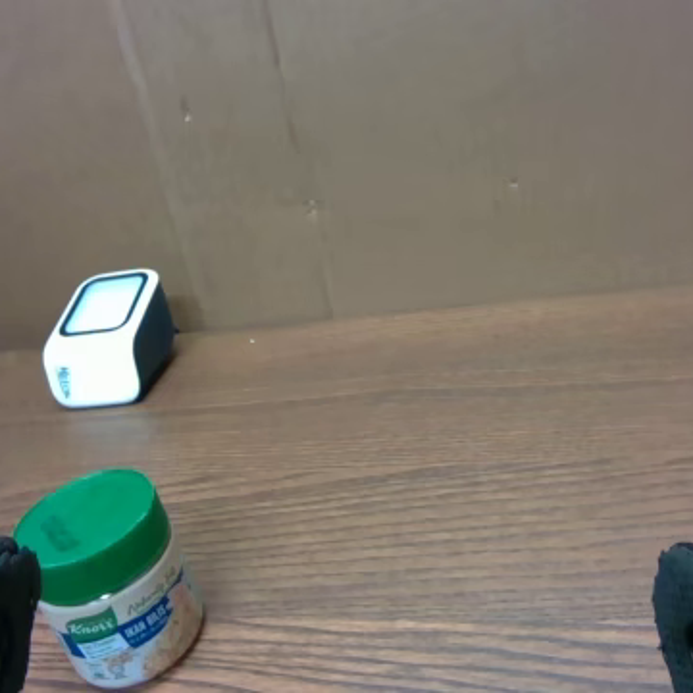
Q: Which direction of camera yaw, left or right, would bring the green lid closer to the middle of the image?
A: Left
Q: Annotating this image, I draw a line starting at the gripper and ending at the green lid. Does it head right or left?
A: Left
Q: Someone who gets it right says the jar is on which side of the gripper in the camera view, right or left?
A: Left
